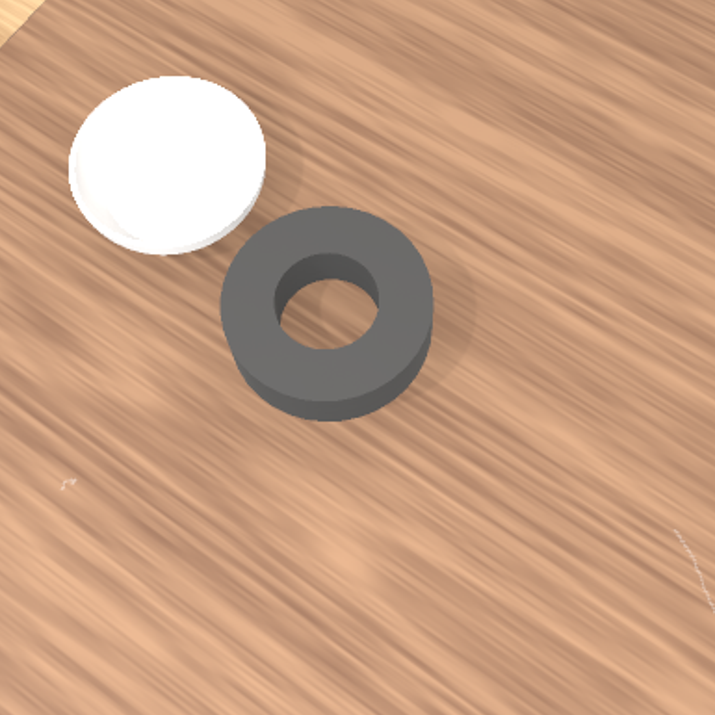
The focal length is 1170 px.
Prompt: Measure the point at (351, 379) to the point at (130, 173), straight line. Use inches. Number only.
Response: 4.4

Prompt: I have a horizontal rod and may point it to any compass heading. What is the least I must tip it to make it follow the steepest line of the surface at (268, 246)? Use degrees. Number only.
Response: 0

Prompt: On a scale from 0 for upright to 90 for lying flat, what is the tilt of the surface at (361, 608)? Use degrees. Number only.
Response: 90

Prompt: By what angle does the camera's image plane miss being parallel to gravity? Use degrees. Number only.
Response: 68

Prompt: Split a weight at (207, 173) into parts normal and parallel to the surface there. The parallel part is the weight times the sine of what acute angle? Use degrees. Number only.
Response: 0

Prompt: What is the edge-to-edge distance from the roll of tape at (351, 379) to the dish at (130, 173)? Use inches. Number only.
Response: 0.4

